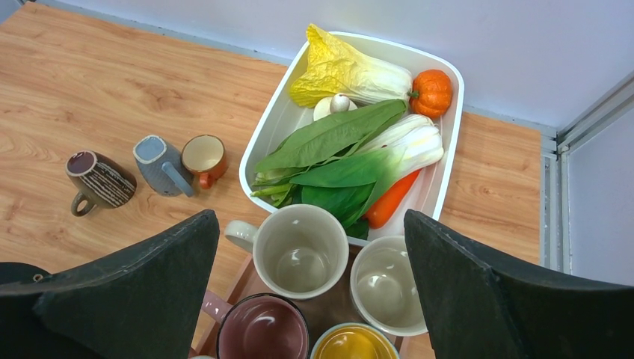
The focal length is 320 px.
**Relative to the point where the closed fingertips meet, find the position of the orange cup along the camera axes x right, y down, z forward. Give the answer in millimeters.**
-158, -54, 329

